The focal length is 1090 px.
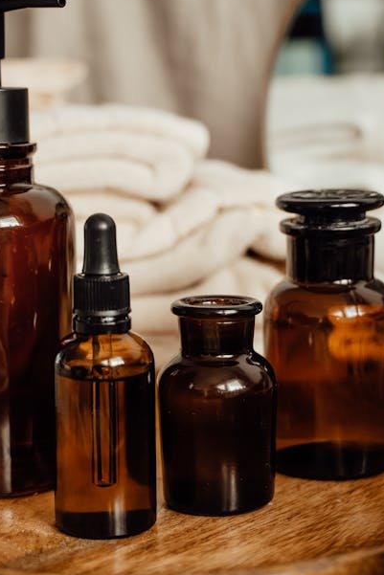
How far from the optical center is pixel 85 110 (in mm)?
687

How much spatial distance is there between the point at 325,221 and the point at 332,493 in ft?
0.43

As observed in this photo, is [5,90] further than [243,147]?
No

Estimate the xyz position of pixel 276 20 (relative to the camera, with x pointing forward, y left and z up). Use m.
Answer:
(0.99, -0.08, 0.24)

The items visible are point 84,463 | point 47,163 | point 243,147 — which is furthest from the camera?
point 243,147

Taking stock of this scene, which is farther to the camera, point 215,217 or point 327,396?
point 215,217

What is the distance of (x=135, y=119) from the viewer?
26.8 inches

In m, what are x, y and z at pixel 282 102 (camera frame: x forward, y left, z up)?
(0.95, -0.08, 0.16)

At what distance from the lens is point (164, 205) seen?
2.32 feet

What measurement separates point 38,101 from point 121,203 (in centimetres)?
19

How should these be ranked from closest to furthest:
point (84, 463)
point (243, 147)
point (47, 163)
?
point (84, 463), point (47, 163), point (243, 147)

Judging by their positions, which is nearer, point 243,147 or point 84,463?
point 84,463

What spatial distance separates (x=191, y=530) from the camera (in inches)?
18.8

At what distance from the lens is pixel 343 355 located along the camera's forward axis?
1.75ft

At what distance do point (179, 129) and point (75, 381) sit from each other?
27 centimetres

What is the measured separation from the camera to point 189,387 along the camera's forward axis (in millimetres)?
479

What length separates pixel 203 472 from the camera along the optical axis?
491 mm

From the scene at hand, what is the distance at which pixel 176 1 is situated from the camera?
1020 mm

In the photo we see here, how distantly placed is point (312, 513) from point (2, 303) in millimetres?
173

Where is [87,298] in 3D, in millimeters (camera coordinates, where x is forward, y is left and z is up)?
(456, 44, -5)

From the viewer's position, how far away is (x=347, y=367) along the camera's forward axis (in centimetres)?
53

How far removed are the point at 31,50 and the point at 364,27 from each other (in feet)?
1.13

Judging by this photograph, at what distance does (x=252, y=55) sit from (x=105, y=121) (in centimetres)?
36
